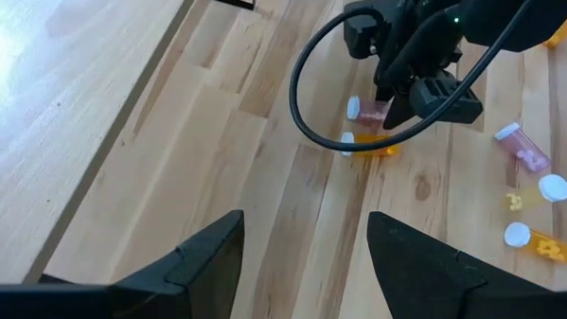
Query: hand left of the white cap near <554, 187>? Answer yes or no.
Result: yes
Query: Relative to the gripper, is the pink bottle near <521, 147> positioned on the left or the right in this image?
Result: right
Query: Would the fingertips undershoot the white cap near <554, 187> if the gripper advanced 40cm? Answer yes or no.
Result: no
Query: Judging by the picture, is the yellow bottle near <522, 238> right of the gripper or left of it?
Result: right
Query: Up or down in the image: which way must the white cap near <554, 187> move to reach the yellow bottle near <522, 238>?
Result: down
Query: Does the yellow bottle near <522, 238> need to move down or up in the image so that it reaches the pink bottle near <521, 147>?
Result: up
